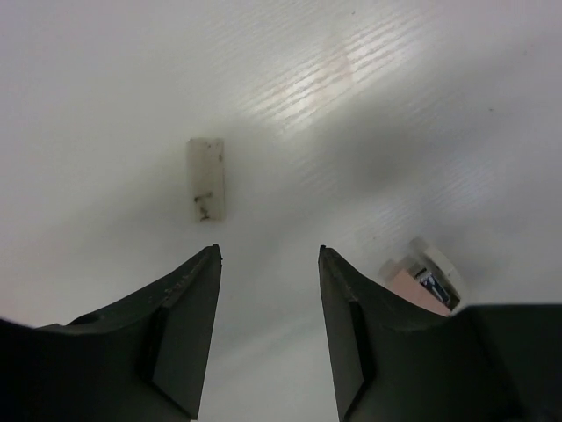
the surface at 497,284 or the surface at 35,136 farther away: the surface at 497,284
